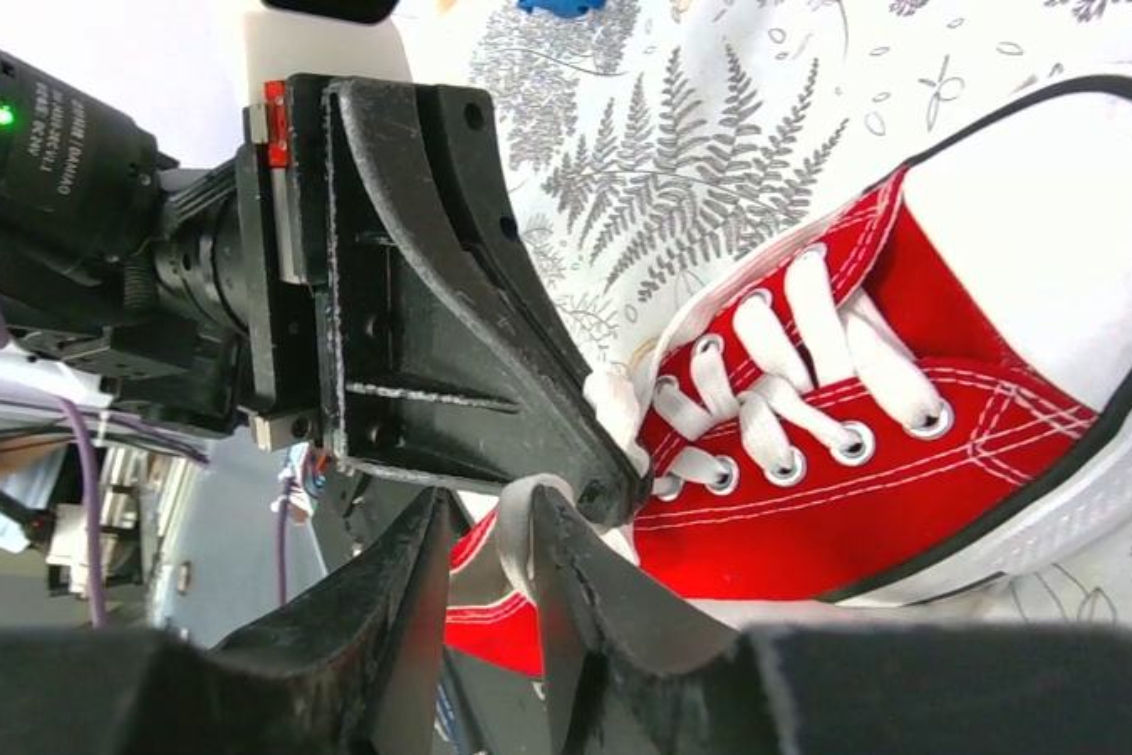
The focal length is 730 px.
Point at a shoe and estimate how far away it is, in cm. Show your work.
Pixel: (918, 393)
Endpoints: (846, 205), (1052, 559)
Size in the image = sqrt((1052 - 846)^2 + (559 - 205)^2) = 410 px
True size: about 8.8 cm
Distance from the camera = focal length * true size / size in the image = 730 * 8.8 / 410 = 15.7 cm
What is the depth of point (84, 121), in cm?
20.5
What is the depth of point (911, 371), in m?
0.15
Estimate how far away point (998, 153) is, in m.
0.14
